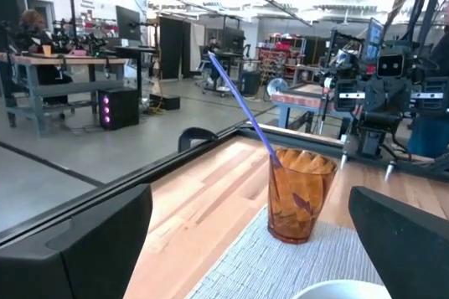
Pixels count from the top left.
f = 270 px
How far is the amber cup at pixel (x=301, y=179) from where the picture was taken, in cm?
Estimated at 33.8 cm.
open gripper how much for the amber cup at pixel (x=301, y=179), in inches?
That'd be about 3.0 in.
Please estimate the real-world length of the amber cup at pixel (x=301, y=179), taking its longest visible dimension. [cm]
Roughly 13.8 cm at its longest.
